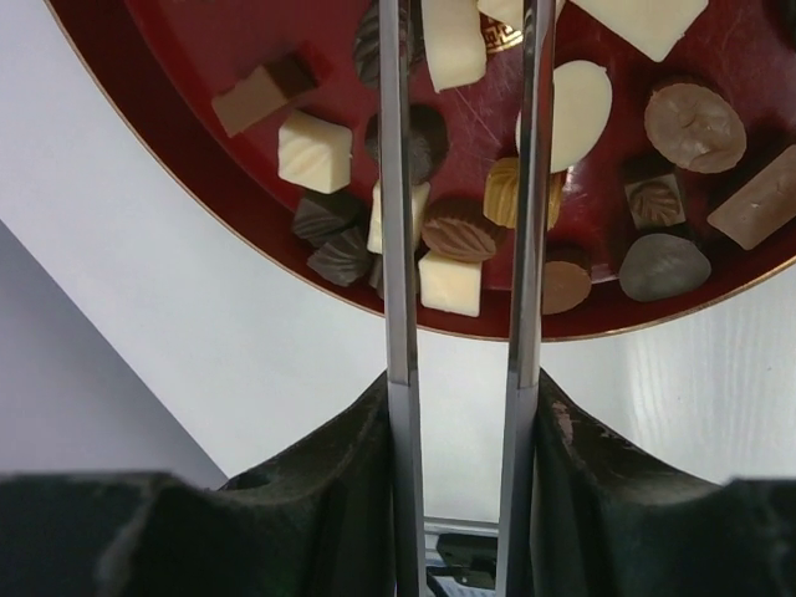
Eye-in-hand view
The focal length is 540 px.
Looking at the image, is the dark-red plate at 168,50 situated on the gripper's left or right?
=> left
Looking at the image, is the chocolate at 795,180 situated on the gripper's left or right?
=> right
How far does the hand have to reach forward to get level with the chocolate at 795,180?
=> 5.9 centimeters
